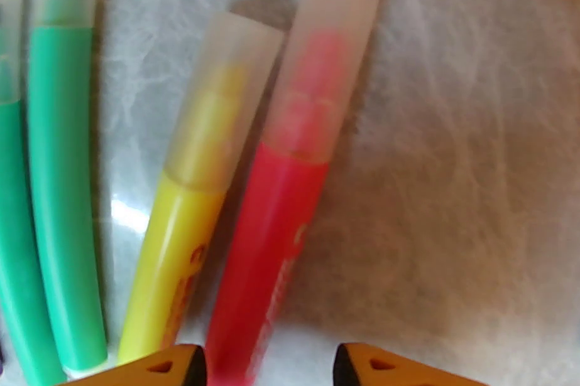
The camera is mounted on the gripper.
Which direction, left or right, is a sideways-moving arm going if it passes over the yellow marker located at (239,48) before the red marker located at (337,10)?
a) left
b) right
b)
To widen the gap between the red marker located at (337,10) and the yellow marker located at (239,48) by nudging only the yellow marker located at (239,48), which side of the yellow marker located at (239,48) do you touch, left or right, in the camera's view?
a) left
b) right
b)
